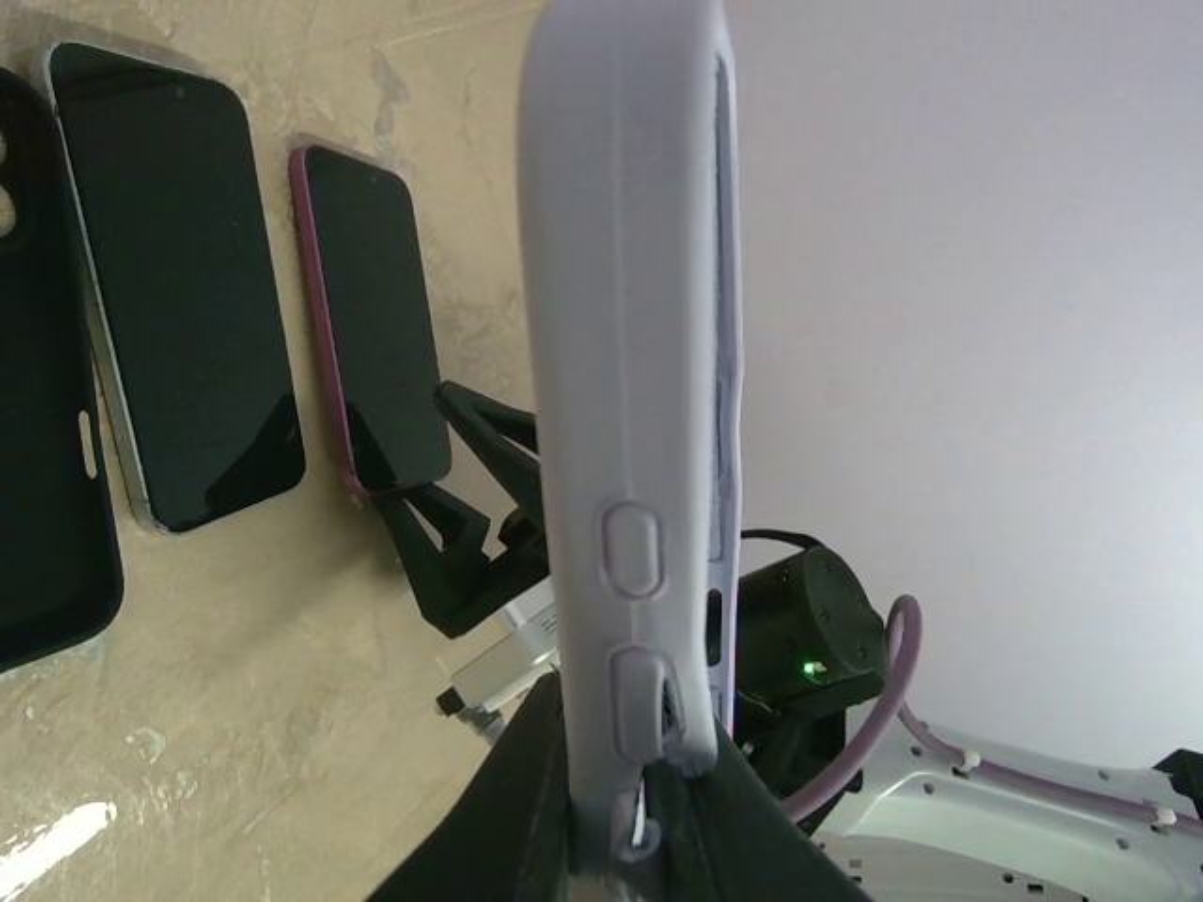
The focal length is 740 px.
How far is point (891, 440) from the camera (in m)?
0.738
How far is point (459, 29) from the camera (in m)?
0.426
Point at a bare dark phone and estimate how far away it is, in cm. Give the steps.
Position in the image: (358, 226)
Edges: (345, 154), (398, 490)
Span in pixels = sqrt((398 - 345)**2 + (490 - 154)**2) = 340 px
Real span ~ 14.8 cm
Distance = focal length * real span / span in pixels = 740 * 14.8 / 340 = 32.2 cm
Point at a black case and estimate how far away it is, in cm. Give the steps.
Position in the image: (61, 562)
Edges: (61, 147), (61, 649)
Span in pixels = 649 - 147 = 502 px
Real span ~ 13.7 cm
Distance = focal length * real span / span in pixels = 740 * 13.7 / 502 = 20.2 cm
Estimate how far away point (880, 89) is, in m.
0.676
